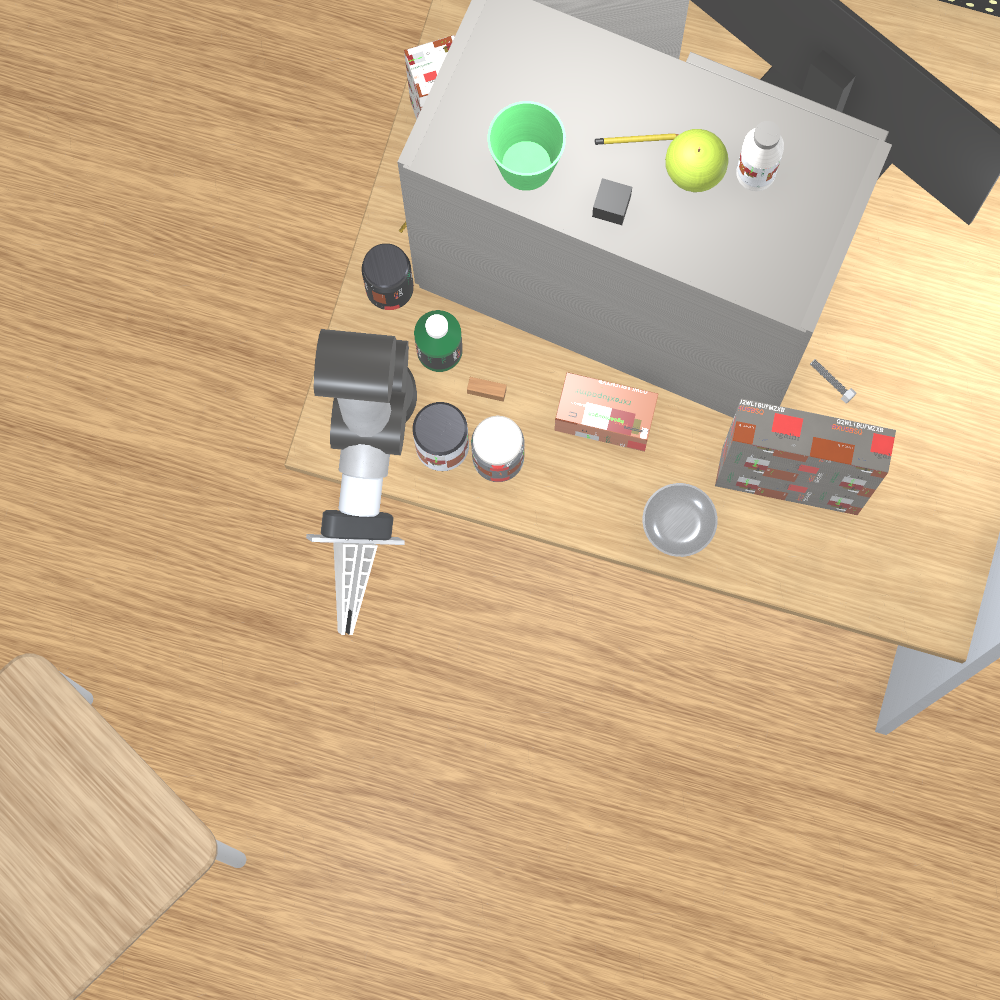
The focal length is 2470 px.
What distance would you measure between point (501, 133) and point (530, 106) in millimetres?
53

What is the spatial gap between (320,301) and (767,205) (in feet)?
5.051

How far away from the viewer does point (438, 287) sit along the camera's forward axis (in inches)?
134.59

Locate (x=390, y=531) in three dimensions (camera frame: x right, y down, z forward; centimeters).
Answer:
(-14.5, 4.2, 326.7)

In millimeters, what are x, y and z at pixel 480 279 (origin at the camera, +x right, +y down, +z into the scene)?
(-26, -293, 3288)

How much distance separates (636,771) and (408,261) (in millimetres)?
1182

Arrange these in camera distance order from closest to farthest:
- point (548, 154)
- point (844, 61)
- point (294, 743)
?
point (548, 154) → point (844, 61) → point (294, 743)

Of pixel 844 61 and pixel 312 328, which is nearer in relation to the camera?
pixel 844 61

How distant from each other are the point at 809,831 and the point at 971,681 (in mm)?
379

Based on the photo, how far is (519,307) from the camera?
3.340 m

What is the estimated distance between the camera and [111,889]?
3.694 m

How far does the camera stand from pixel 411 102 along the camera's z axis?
350.0cm

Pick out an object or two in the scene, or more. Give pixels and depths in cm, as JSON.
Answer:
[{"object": "bottle", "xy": [438, 340], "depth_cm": 333.3}, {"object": "jar", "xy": [497, 449], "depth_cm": 329.9}]

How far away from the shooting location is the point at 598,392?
3.355 m

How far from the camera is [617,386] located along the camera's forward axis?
3.356 meters

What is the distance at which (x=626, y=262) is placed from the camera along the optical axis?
2.943m

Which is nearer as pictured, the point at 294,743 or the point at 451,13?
the point at 451,13

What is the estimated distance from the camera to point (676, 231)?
9.632 feet
